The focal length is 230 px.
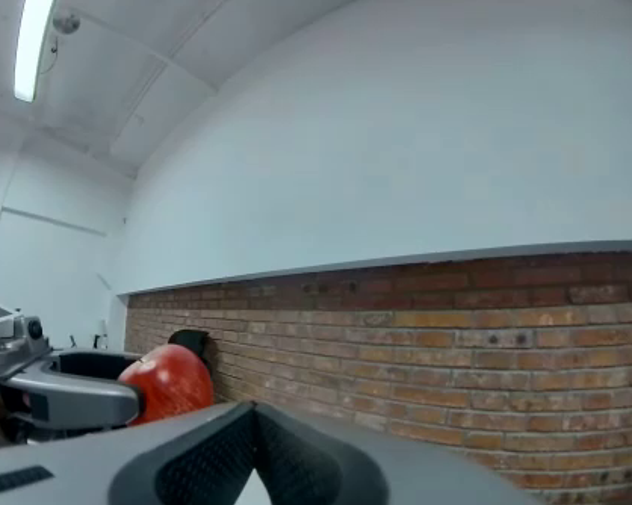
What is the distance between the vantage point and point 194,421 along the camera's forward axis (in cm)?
6.8

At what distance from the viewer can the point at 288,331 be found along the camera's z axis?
893 millimetres

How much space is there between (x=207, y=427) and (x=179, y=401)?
7.9cm

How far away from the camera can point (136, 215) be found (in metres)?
1.916

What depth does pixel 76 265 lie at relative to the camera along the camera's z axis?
62.01 inches

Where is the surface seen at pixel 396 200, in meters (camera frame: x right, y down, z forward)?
(0.240, -0.156, 0.690)

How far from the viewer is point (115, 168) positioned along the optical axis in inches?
83.58

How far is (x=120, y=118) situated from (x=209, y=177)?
1574 millimetres

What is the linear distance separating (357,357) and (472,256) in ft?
1.545

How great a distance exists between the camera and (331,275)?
87.5 centimetres

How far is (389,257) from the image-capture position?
2.179ft

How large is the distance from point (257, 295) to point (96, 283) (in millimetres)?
2127

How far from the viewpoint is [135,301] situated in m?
1.788

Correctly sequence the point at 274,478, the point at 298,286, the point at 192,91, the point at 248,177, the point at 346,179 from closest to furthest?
the point at 274,478, the point at 346,179, the point at 298,286, the point at 248,177, the point at 192,91

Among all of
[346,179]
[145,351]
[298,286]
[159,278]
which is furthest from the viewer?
[145,351]

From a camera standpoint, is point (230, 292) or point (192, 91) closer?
point (230, 292)

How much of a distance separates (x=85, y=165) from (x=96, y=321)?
1835 mm

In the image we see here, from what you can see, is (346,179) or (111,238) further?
(111,238)

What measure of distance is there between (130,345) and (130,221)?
1.337 metres

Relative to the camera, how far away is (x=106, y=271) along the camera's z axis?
72.36 inches

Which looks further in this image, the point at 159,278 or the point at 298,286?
the point at 159,278

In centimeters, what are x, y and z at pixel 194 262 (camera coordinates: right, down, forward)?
(-65.0, 3.7, 112.1)

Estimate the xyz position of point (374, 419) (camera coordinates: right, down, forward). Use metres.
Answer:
(0.215, 0.531, 0.634)
